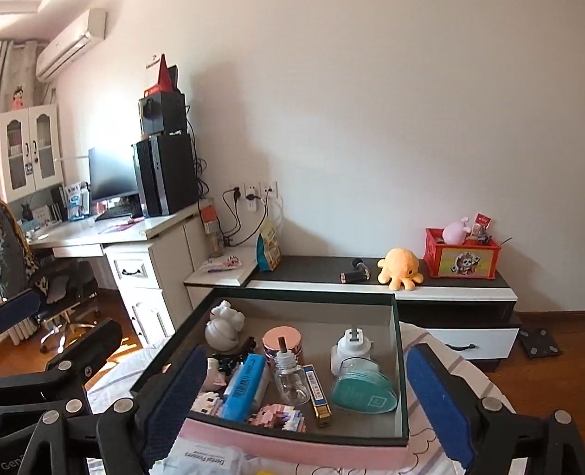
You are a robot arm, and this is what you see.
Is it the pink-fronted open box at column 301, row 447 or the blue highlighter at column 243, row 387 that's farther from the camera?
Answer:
blue highlighter
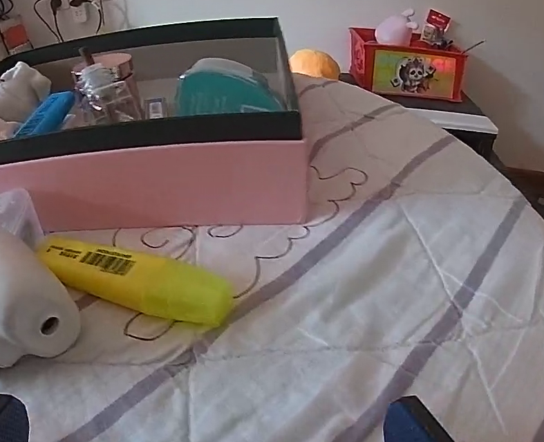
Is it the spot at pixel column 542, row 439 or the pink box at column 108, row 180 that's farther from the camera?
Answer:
pink box at column 108, row 180
